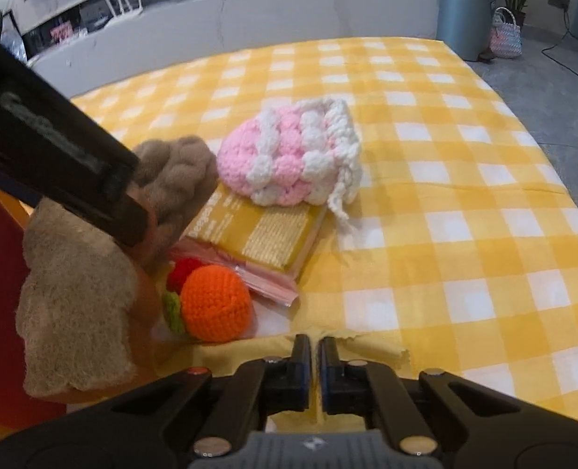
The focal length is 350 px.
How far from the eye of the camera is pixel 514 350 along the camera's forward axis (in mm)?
158

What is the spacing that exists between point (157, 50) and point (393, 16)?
1067 millimetres

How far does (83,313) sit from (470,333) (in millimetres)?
193

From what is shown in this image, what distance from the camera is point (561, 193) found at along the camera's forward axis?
221 millimetres

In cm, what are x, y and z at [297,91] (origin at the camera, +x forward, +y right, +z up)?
(34.1, 0.7, 14.8)

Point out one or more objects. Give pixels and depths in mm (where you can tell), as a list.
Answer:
- yellow-and-white checked counter (463, 228): 213 mm
- yellow sponge packet (261, 232): 201 mm
- green leaf (173, 312): 178 mm
- pink-and-white crocheted pouch (289, 157): 197 mm
- thin yellow cloth (345, 345)

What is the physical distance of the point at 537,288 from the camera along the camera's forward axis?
0.177 metres

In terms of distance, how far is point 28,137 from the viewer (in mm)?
68

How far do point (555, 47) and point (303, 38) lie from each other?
1.518 meters

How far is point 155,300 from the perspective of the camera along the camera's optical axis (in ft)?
0.488

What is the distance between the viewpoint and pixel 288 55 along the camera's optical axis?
0.410 meters

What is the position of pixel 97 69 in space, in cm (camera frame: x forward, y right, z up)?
(141.4, -95.9, 83.3)

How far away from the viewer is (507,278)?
0.609 ft

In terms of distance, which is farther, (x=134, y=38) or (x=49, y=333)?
(x=134, y=38)

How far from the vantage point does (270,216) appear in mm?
208

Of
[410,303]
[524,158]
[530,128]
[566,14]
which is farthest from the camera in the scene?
[566,14]

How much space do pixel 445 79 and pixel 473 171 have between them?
6.29 inches

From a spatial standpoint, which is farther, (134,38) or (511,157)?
(134,38)
